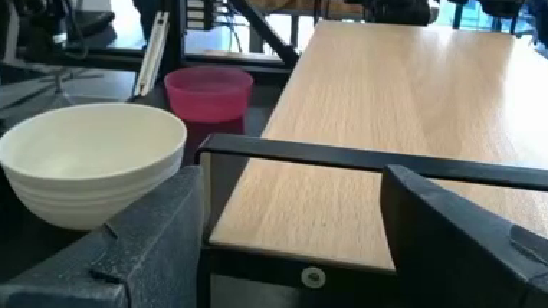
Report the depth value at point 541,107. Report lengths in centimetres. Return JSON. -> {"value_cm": 29.2}
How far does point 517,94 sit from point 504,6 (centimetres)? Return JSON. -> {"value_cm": 30.9}
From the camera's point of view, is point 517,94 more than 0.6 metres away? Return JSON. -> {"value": false}
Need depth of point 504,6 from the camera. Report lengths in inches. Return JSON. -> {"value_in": 22.3}
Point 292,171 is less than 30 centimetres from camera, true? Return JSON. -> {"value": true}
